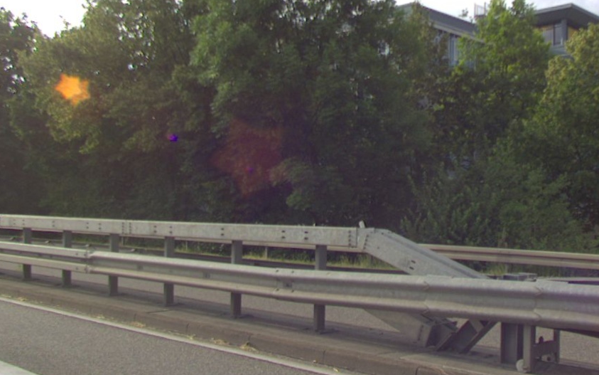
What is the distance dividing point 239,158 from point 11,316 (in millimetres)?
16350

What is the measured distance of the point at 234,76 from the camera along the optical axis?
22144 millimetres

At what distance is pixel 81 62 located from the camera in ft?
92.1

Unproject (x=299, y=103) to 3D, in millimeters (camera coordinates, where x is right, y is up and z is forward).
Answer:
(27, 2595, 22570)

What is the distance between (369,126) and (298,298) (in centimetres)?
1607

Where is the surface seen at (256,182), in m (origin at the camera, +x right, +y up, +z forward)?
(-1.53, 0.17, 25.79)

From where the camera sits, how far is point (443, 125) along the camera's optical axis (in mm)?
32802

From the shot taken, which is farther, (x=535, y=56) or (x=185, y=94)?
(x=535, y=56)

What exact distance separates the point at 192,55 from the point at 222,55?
203 inches

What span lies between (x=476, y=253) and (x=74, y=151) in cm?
2286

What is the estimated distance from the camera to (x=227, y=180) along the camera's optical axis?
2591 cm

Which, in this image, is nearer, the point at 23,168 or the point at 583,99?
the point at 583,99

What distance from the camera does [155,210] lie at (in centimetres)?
3089

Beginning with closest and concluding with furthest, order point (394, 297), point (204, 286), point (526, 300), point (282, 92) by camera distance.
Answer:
1. point (526, 300)
2. point (394, 297)
3. point (204, 286)
4. point (282, 92)

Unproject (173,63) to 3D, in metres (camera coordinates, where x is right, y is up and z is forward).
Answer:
(-5.43, 5.22, 31.15)

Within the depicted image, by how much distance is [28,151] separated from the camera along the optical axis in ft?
136

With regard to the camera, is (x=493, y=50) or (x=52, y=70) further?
(x=493, y=50)

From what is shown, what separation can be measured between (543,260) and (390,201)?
16.6 metres

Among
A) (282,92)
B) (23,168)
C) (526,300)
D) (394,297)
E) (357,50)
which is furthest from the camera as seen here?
(23,168)

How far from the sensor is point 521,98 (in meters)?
32.9

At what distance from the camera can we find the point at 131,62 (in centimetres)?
2876

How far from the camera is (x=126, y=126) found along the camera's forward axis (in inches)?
1025

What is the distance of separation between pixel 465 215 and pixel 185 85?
1054 centimetres
